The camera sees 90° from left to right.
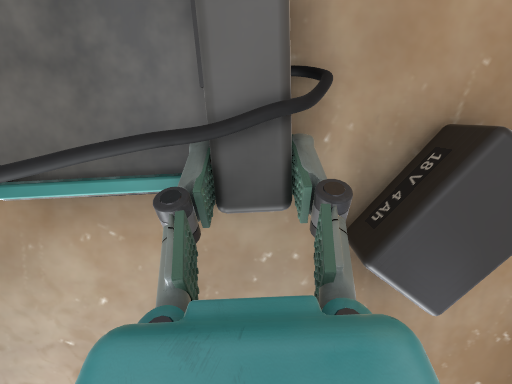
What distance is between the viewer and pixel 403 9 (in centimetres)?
16.6

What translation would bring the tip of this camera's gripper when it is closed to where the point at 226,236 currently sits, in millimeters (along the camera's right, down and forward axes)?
(-23, 50, 79)

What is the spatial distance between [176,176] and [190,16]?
9.1 centimetres

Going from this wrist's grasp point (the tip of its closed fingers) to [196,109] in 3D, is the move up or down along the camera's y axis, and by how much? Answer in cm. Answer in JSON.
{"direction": "up", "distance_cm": 3.9}

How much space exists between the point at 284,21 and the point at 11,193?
191 mm

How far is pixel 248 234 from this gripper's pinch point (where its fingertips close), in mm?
92

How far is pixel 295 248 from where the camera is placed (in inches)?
8.57

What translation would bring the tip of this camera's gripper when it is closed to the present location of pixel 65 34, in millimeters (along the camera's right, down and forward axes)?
(-107, -78, 9)

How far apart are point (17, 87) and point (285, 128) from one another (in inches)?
6.50

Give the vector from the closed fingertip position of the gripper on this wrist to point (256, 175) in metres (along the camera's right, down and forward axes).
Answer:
(0.002, 0.004, -0.014)

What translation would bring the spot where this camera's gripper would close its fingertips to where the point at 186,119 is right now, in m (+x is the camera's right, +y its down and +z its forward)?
(-0.042, -0.033, 0.022)

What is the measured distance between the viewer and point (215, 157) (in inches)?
4.74

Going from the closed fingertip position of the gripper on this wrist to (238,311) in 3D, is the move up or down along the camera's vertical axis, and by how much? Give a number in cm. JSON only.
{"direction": "down", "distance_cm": 4.0}

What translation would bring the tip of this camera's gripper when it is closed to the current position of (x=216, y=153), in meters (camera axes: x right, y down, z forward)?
(-0.017, -0.006, -0.016)

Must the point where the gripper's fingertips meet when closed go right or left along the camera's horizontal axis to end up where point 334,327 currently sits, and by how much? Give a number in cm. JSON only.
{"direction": "right", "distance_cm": 1.8}

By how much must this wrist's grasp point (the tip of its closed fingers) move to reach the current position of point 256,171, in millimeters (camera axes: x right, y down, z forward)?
(2, 2, -14)

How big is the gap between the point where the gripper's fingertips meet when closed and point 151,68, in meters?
0.086

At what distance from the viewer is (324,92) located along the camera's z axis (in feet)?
0.413

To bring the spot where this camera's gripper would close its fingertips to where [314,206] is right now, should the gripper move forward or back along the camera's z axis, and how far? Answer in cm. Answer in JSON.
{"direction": "back", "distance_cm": 2.9}

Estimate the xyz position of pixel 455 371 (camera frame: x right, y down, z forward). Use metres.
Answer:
(0.202, 0.182, 0.258)
